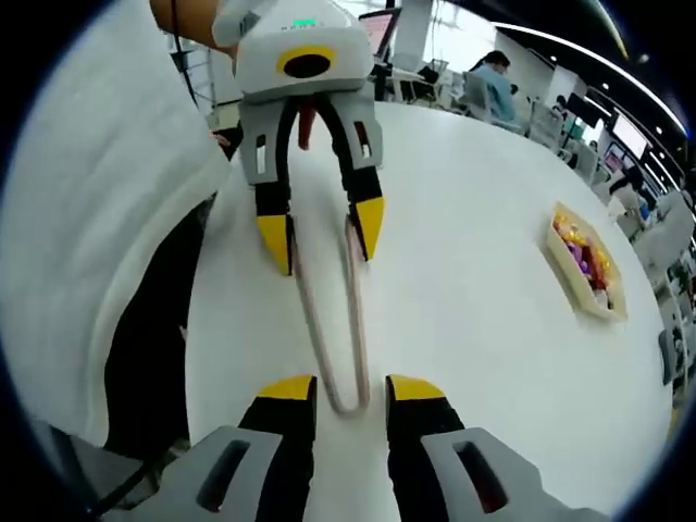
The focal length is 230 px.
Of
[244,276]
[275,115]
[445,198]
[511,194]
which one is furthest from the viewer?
[511,194]

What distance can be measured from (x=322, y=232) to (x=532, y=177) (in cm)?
47.3

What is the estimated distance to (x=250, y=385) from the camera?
12.2 cm

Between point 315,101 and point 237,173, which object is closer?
point 315,101

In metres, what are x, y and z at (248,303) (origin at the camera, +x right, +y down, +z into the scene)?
(-0.075, 0.025, 0.154)

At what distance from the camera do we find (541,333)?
154mm

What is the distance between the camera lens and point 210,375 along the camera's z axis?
12.0 centimetres

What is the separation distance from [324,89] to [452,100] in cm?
470.2

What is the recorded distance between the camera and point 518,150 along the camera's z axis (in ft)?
1.491

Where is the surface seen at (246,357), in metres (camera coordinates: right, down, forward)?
(-0.069, 0.058, 0.132)

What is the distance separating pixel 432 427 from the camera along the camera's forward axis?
0.061 metres

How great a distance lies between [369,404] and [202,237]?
20.3 cm

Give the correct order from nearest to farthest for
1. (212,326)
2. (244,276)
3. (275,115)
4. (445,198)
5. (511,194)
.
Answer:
(275,115)
(212,326)
(244,276)
(445,198)
(511,194)

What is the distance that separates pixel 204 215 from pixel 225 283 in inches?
3.78

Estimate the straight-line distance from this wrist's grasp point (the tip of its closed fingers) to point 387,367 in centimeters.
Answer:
1.7

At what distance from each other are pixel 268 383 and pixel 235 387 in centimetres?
2.3

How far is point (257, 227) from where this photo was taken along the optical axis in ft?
0.645

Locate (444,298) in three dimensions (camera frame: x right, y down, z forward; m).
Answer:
(0.072, 0.023, 0.170)

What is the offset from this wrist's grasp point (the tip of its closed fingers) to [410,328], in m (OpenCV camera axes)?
(0.030, -0.014, 0.026)

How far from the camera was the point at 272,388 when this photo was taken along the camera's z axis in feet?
0.284

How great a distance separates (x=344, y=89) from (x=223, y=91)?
5079 mm

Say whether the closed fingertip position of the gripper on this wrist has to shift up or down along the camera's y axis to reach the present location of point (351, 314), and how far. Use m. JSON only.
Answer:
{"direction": "up", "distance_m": 0.024}

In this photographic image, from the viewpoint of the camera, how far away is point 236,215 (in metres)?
0.205

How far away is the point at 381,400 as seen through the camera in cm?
12.4

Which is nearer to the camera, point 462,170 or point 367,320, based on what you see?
point 367,320

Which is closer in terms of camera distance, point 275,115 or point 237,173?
point 275,115

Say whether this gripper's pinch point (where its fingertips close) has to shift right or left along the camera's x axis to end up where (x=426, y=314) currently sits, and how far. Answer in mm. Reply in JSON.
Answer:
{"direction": "right", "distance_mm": 44}
